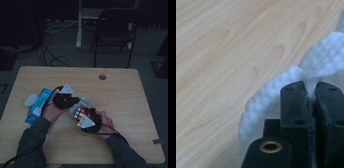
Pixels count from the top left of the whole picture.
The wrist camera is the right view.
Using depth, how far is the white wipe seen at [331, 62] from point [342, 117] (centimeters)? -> 5.3 centimeters.
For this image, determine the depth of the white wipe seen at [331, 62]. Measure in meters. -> 0.127 meters.
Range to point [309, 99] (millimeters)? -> 105 millimeters.
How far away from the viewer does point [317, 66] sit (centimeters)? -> 12.7 centimeters.
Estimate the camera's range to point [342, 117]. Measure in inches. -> 3.1 inches.
